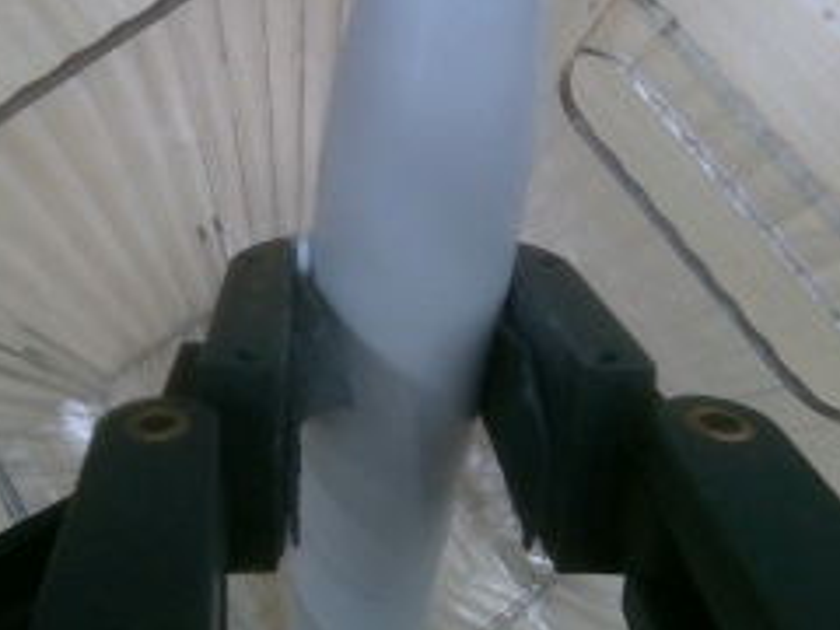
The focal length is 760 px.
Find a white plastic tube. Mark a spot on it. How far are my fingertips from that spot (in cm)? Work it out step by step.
Where the fingertips would meet: pixel (380, 292), depth ~ 11.2 cm
White plastic tube: pixel (428, 148), depth ~ 8.0 cm
Ahead = object depth - fingertip depth = 8.0 - 11.2 = -3.2 cm
Right of the fingertips ~ 0.2 cm
Down from the fingertips ~ -1.7 cm
Distance = sqrt(ahead**2 + right**2 + down**2) = sqrt((-3.2)**2 + 0.2**2 + (-1.7)**2) = 3.6 cm
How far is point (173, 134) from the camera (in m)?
0.200
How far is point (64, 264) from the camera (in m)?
0.188
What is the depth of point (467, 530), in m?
0.175
